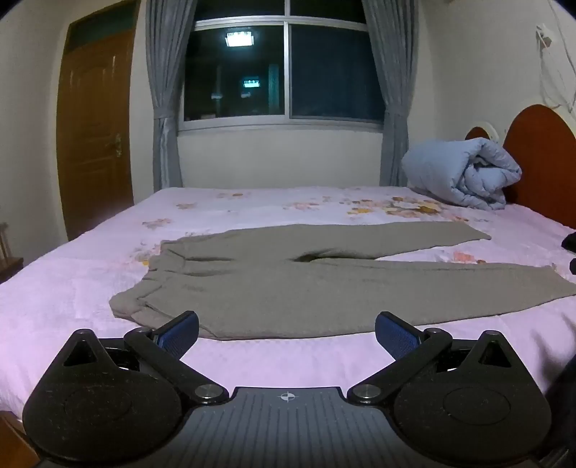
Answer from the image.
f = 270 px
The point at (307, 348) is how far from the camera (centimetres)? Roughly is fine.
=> Approximately 26 centimetres.
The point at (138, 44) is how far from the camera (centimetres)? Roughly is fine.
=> Approximately 136 centimetres.
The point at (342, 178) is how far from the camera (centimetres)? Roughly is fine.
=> Approximately 192 centimetres.
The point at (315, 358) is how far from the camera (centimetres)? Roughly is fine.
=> Approximately 25 centimetres.
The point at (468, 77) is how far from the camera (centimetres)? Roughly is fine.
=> Approximately 124 centimetres.
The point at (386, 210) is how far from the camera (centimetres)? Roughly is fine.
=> Approximately 89 centimetres.
